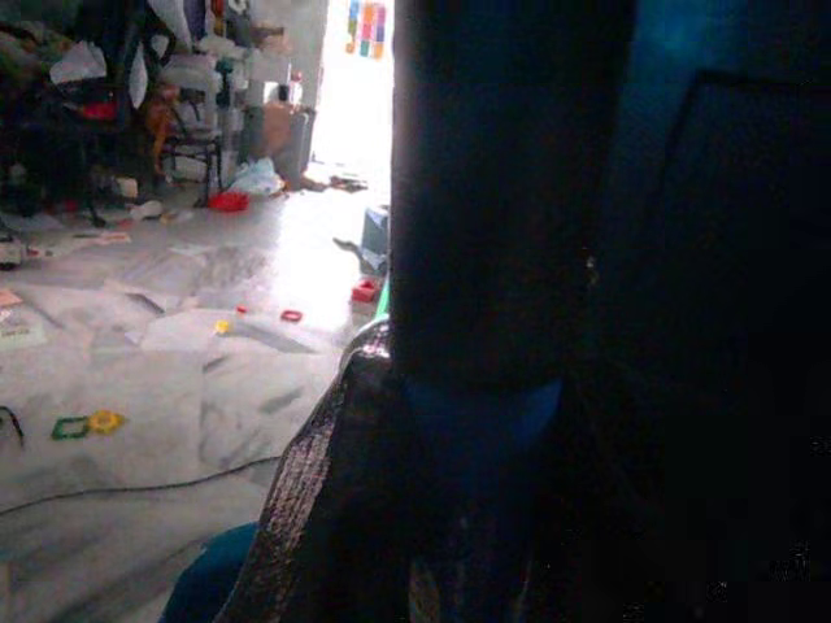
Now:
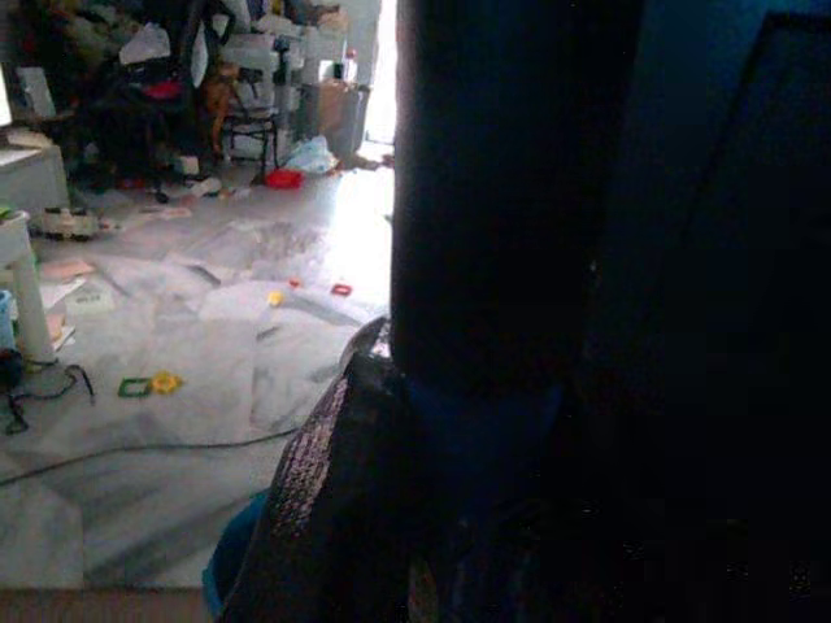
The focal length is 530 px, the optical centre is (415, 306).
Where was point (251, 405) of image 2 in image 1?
[199, 441]
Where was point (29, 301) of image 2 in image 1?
out of view
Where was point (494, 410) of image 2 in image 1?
on the gripper
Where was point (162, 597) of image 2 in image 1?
out of view
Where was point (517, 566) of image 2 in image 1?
on the gripper
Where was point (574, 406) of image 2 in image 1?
on the gripper
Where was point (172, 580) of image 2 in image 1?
out of view
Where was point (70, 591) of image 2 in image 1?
out of view
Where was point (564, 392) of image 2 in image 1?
on the gripper
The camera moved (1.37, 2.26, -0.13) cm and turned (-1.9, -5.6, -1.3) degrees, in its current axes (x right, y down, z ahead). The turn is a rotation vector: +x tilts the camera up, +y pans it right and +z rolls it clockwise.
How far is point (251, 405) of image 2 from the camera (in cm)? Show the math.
Match in image 1: (199, 441)
Lens distortion: small
Without the rotation = (199, 441) rotated by (1.9, 5.6, 1.3) degrees = (256, 414)
Shift in y = 414 - 405 = 9 px, too small to triangulate
Depth by eye ≈ 136.6 cm
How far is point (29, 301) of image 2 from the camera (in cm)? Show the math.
Match in image 1: out of view, so can't triangulate
Depth by eye ≈ 130.8 cm
